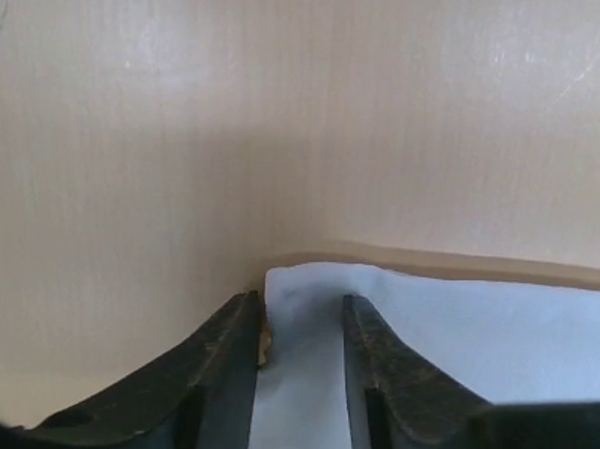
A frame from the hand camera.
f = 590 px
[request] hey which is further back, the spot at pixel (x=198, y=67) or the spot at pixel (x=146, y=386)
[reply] The spot at pixel (x=198, y=67).
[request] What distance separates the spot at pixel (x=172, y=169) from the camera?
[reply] 13.8 centimetres.
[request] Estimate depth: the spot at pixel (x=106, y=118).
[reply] 13.3 centimetres.
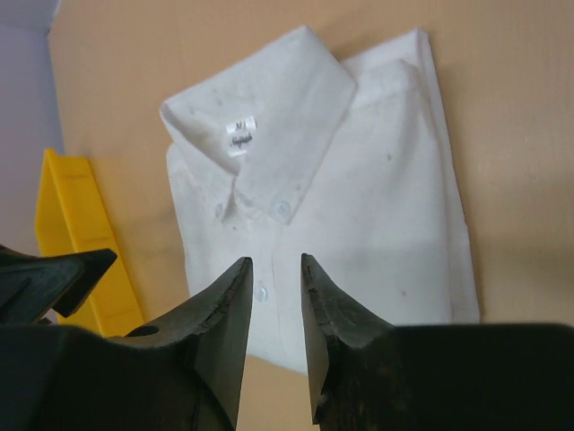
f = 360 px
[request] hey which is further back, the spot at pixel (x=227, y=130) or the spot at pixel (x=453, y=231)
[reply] The spot at pixel (x=227, y=130).
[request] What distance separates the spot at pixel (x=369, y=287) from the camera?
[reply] 20.2 centimetres.
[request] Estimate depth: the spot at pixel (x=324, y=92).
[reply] 20.0 centimetres.
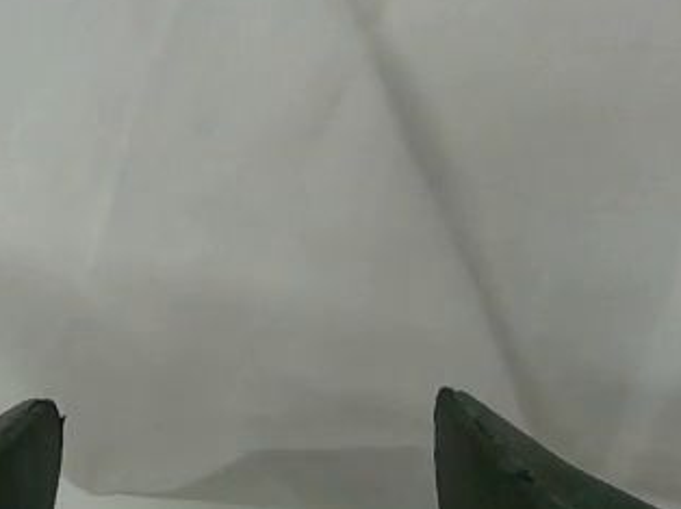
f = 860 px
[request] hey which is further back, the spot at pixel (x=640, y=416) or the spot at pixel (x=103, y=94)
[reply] The spot at pixel (x=103, y=94).
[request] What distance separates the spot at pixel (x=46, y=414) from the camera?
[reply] 13.6 centimetres.
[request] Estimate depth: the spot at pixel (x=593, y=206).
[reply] 19.1 centimetres.
